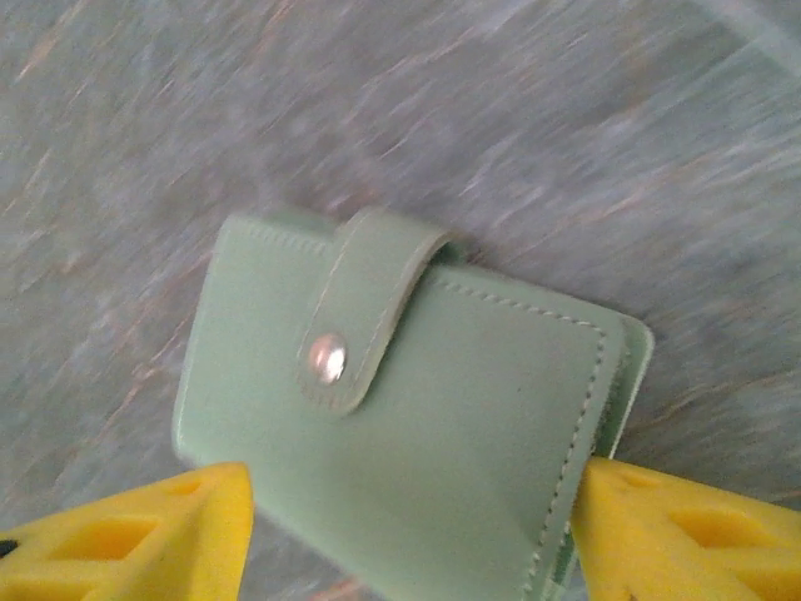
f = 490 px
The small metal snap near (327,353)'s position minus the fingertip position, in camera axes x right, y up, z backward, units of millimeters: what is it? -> (-17, 23, -11)
